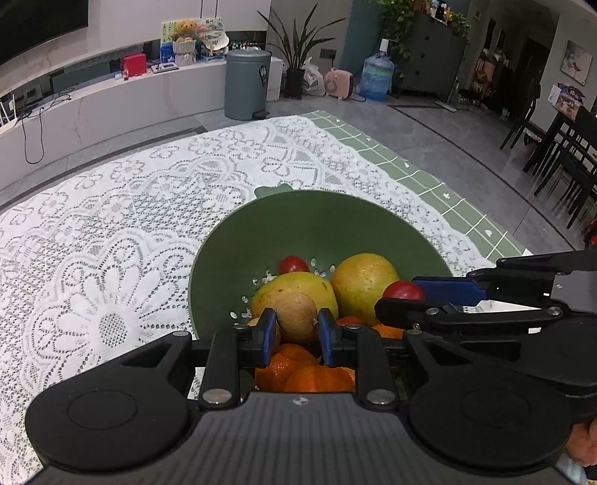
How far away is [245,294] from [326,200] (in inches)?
4.42

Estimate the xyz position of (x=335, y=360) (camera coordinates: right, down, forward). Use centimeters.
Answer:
(1.4, 4.3, 10.1)

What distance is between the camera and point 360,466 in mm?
39

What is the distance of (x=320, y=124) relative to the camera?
0.555 meters

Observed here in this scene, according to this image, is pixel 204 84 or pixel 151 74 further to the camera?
pixel 204 84

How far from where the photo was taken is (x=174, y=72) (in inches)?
47.27

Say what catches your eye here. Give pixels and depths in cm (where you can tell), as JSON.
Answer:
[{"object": "green bowl", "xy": [317, 220], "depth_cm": 26.0}, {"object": "small tan round fruit", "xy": [297, 315], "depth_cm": 15.3}, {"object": "small red tomato", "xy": [293, 265]}]

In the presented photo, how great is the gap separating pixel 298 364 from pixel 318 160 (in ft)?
1.144

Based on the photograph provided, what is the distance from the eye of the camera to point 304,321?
6.05 inches

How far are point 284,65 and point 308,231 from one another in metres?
1.920

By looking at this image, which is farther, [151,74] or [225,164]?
[151,74]

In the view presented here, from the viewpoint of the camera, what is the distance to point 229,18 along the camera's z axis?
4.318 feet

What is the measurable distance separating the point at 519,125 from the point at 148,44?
10.859 ft

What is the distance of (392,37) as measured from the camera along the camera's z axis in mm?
1880

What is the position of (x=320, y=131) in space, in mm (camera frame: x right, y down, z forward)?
(41, -236, 525)

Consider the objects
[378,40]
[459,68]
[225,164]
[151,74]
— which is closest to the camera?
[225,164]

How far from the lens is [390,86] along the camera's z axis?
2.068 meters

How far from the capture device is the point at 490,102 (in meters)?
3.364
